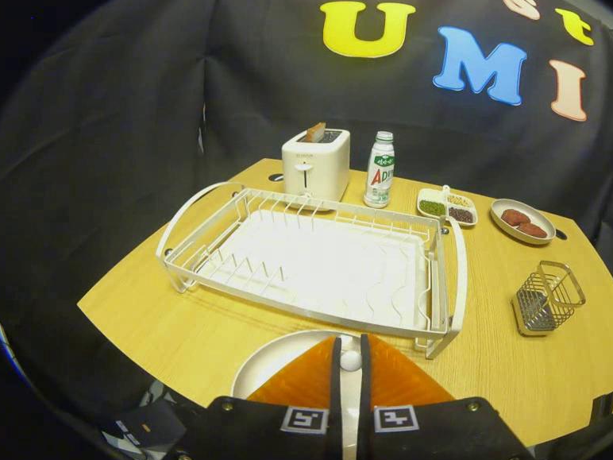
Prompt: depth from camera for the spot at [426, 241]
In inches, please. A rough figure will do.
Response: Approx. 18 inches

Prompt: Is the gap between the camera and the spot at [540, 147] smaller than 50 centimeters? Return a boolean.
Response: False

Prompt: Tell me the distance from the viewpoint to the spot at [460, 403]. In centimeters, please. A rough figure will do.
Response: Approx. 6 centimeters

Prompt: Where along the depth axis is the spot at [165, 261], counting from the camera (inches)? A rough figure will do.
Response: Approx. 14 inches

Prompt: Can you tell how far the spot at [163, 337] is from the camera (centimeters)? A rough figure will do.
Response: Approx. 31 centimeters

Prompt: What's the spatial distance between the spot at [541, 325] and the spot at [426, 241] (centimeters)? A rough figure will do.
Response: Approx. 28 centimeters

